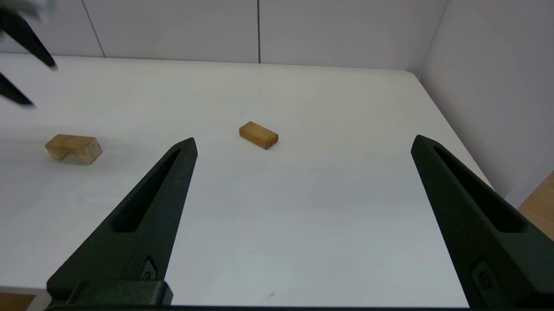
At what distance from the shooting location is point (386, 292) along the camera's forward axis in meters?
0.27

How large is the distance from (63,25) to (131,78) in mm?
221

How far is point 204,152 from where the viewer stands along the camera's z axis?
43.1 cm

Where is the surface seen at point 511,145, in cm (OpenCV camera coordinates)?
(38.7, -2.9, 39.2)

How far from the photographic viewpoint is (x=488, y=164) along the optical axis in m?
0.43

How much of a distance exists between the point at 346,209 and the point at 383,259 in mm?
76

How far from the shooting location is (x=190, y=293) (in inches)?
10.63

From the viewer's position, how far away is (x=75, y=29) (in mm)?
630

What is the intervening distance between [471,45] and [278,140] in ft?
1.29

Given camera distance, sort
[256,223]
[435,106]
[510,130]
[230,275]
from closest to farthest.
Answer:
[230,275], [256,223], [510,130], [435,106]

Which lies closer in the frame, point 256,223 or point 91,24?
point 256,223

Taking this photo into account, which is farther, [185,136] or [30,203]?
[185,136]

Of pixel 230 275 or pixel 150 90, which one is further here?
pixel 150 90

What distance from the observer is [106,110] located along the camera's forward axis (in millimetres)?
517

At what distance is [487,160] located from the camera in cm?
43.6

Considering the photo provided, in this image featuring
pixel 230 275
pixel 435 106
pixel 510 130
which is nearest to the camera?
pixel 230 275

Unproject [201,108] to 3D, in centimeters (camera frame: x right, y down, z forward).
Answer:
(-9.4, -10.6, 52.4)

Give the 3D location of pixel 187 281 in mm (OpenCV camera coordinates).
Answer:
(-65, 118, 279)

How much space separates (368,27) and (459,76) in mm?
209

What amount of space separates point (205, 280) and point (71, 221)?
0.19 metres

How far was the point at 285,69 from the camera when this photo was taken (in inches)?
25.85

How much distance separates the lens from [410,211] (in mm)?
353

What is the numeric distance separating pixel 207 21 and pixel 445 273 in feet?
2.02
